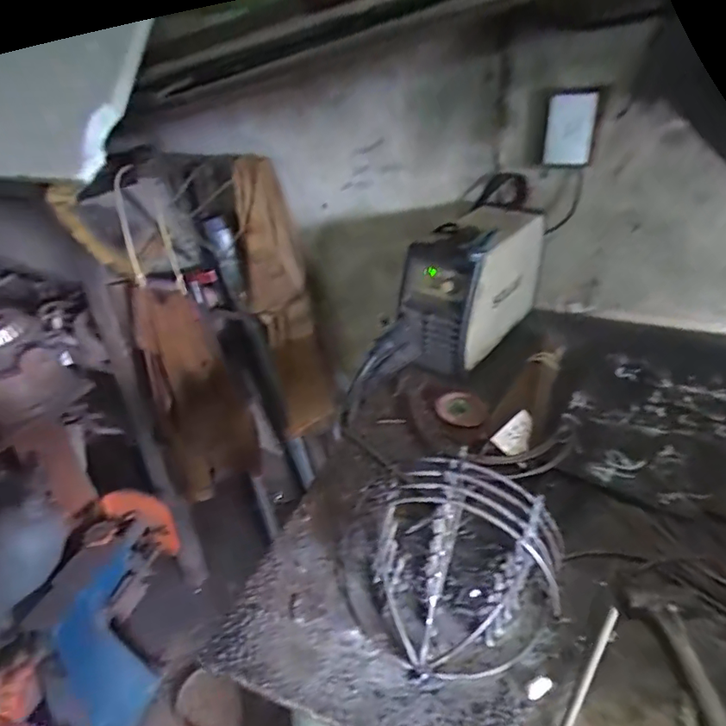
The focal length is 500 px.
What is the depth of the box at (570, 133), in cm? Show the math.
Edge pixels: (576, 91), (567, 167)
True span: about 14.4 cm
Apparent span = sqrt((576 - 567)^2 + (167 - 91)^2) = 77 px
Depth = focal length * true span / apparent span = 500 * 14.4 / 77 = 93.5 cm
